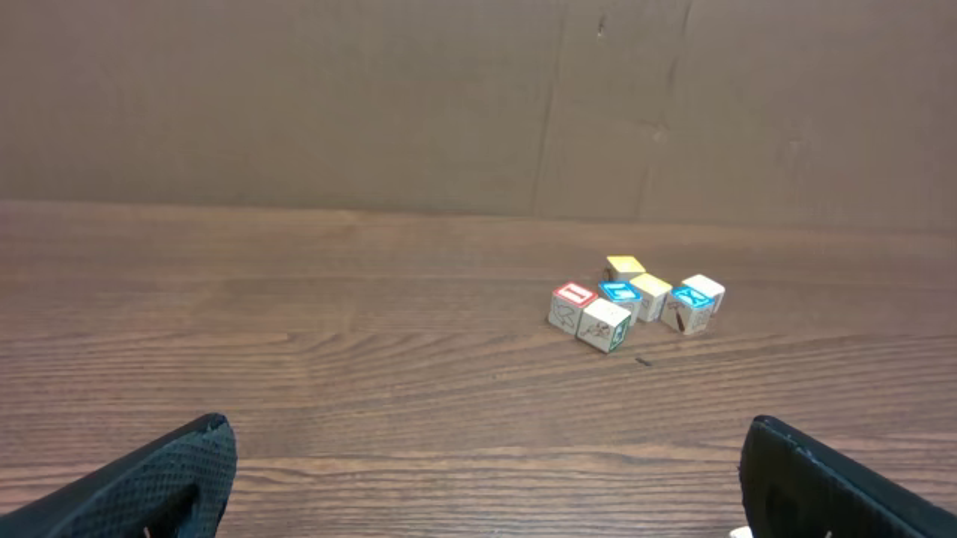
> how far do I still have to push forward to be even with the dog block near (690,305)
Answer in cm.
About 29.7 centimeters along the axis.
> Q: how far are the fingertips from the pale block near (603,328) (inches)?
It measures 12.4 inches.
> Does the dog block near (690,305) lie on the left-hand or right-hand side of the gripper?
Right, no doubt.
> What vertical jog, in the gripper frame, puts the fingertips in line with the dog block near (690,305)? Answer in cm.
The up/down offset of the dog block near (690,305) from the tool axis, in the gripper frame, is 14.2 centimeters down.
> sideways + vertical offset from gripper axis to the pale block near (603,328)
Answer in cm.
Move the gripper 10.0 centimeters to the right and 14.3 centimeters down.
